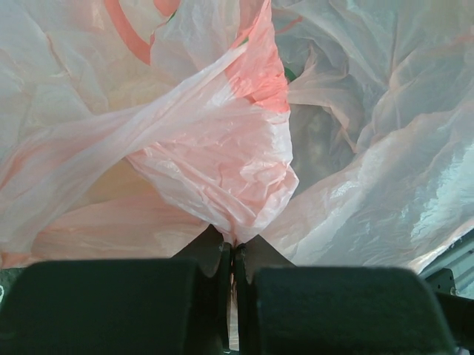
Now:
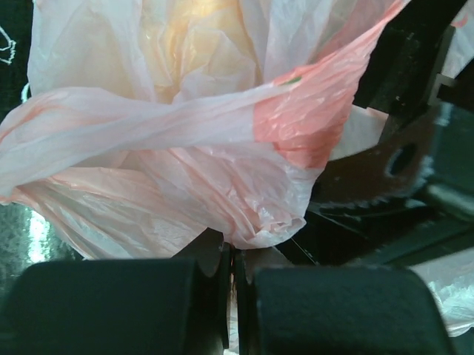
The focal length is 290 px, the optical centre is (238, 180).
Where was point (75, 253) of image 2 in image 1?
out of view
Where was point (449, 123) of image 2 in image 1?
moved
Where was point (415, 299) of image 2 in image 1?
on the gripper
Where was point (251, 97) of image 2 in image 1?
moved
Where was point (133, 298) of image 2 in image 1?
on the gripper
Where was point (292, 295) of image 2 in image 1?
on the gripper
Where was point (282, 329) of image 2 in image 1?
on the gripper
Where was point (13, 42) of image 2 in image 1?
out of view
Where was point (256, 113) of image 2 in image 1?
moved
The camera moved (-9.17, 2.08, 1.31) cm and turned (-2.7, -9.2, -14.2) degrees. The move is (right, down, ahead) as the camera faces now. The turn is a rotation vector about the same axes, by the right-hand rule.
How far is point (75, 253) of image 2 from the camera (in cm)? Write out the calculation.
Match in image 1: out of view, so can't triangulate
Depth by eye: about 17.8 cm
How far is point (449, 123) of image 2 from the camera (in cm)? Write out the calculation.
Match in image 1: it moved, so can't triangulate
Depth by eye: about 5.6 cm
